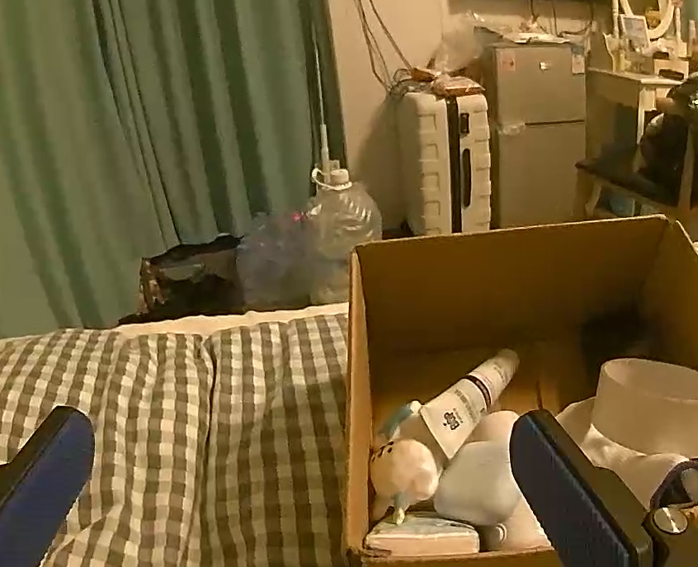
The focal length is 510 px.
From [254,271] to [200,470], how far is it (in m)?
1.585

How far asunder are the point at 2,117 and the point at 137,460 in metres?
1.217

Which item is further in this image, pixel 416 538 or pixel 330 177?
pixel 330 177

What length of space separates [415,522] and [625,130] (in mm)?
2186

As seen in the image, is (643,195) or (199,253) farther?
(199,253)

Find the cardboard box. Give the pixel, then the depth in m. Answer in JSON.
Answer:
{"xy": [494, 281], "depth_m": 0.342}

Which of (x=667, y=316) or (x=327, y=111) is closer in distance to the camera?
(x=667, y=316)

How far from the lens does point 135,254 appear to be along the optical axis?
1954mm

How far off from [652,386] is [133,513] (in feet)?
1.060

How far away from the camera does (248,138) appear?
213.0 centimetres

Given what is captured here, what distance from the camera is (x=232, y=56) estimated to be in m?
1.960

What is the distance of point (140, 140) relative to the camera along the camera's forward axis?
1971mm

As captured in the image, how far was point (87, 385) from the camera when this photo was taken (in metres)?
0.376

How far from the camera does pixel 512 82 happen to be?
5.665ft

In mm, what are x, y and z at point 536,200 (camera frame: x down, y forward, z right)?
(-324, 1945, 758)

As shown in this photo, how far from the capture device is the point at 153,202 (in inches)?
82.54

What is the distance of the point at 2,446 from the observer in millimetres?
298

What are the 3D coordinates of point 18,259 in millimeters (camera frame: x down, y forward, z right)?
(-59, 1157, -873)
